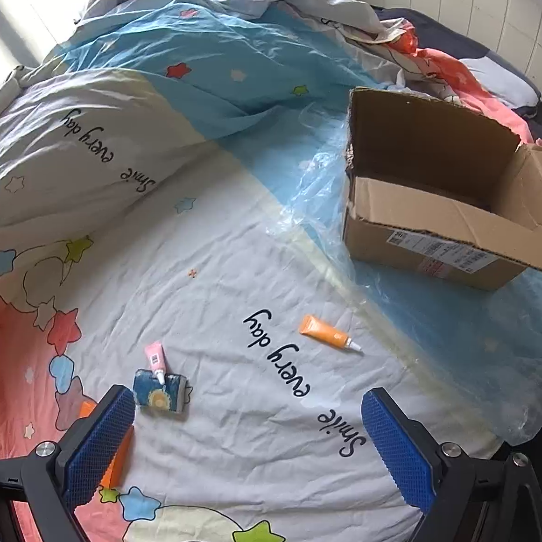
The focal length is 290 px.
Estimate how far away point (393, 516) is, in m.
0.24
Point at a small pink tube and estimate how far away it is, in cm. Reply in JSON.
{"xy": [156, 358], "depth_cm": 33.9}
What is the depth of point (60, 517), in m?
0.04
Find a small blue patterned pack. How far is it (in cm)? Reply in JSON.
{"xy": [161, 393], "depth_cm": 32.0}
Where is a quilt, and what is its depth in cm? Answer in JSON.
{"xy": [39, 176], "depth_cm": 30.9}
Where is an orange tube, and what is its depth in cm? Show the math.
Pixel: (327, 333)
Edges: (301, 322), (362, 352)
Span in the image = sqrt((362 - 301)^2 + (352 - 322)^2) = 68 px
Actual span: about 8.0 cm
Distance = focal length * actual span / span in the image = 290 * 8.0 / 68 = 34.1 cm
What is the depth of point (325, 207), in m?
0.36
